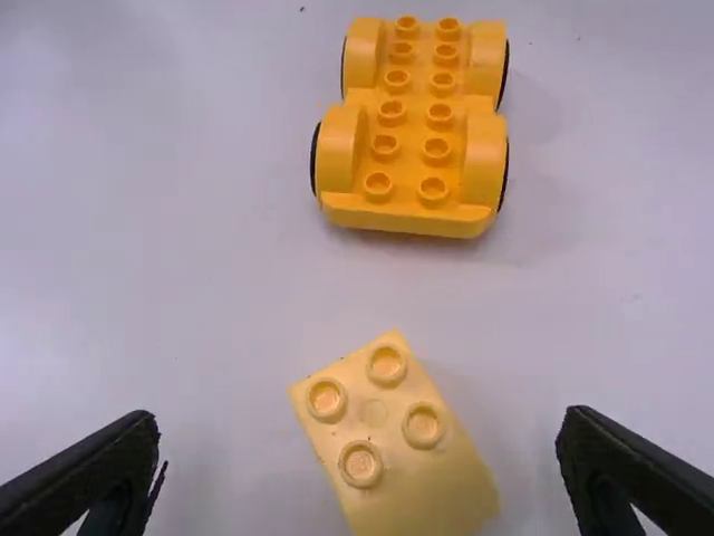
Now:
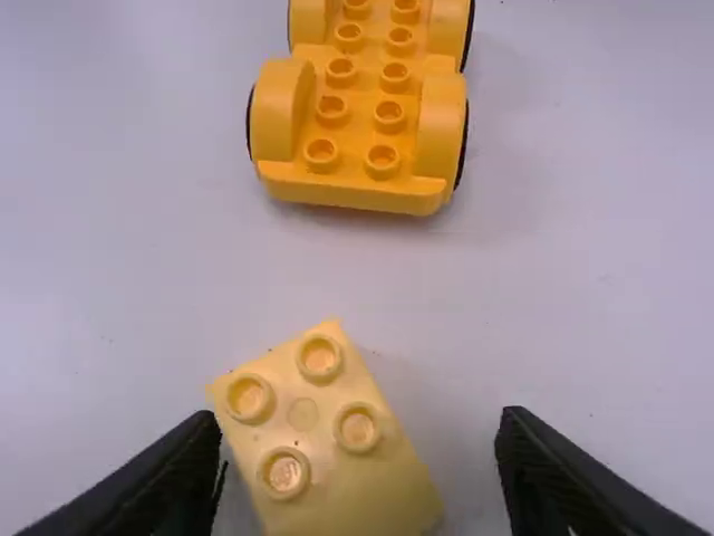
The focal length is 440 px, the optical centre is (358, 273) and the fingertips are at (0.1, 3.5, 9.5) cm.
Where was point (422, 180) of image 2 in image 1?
[468, 207]
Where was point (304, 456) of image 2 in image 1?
[377, 449]
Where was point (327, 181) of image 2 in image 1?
[384, 210]
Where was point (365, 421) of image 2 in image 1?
[430, 419]
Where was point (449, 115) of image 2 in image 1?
[492, 150]
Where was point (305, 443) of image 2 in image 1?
[377, 438]
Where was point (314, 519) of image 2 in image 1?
[388, 505]
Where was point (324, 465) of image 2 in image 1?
[395, 457]
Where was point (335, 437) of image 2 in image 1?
[403, 433]
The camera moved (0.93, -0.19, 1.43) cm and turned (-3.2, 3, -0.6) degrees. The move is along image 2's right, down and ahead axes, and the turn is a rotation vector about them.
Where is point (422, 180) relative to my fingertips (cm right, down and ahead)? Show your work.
Match in image 1: (468, 207)
Lens distortion: small
Without the rotation = (468, 207) rotated by (3.2, -3, 0.6) degrees = (446, 184)
Disparity in x = 446 − 422 = 24 px
Pixels from centre = 446 − 358 = 88 px
Depth = (focal length × move right − pixels from centre × move ahead) ÷ disparity = (440 × 0.93 − 88 × 1.43) ÷ 24 = (409.2 − 125.84) ÷ 24 = 283.36 ÷ 24 = 11.8 cm
Right of the camera = (x − centre x) × depth ÷ focal length = (422 − 358) × 11.8 ÷ 440 = 1.7 cm
Down from the camera = (y − centre y) × depth ÷ focal length = (180 − 273) × 11.8 ÷ 440 = -2.5 cm
From the fingertips = (right, down, depth) − fingertips = (1.7, -2.5, 11.8) − (0.1, 3.5, 9.5) = (1.6, -6.0, 2.3) cm
If I closed now, would that point be between the fingertips? no
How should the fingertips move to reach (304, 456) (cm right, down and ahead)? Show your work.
Match in image 1: (377, 449)
Lens distortion: small
Without the rotation = (377, 449) rotated by (3.2, -3, 0.6) degrees = (352, 421)
Disparity in x = 352 − 304 = 48 px
Pixels from centre = 352 − 358 = -6 px
Depth = (focal length × move right − pixels from centre × move ahead) ÷ disparity = (440 × 0.93 − (-6) × 1.43) ÷ 48 = (409.2 − (-8.58)) ÷ 48 = 417.78 ÷ 48 = 8.7 cm
Right of the camera = (x − centre x) × depth ÷ focal length = (304 − 358) × 8.7 ÷ 440 = -1.1 cm
Down from the camera = (y − centre y) × depth ÷ focal length = (456 − 273) × 8.7 ÷ 440 = 3.6 cm
From the fingertips = (right, down, depth) − fingertips = (-1.1, 3.6, 8.7) − (0.1, 3.5, 9.5) = (-1.2, 0.1, -0.8) cm
If I closed now, would that point be between the fingertips? yes
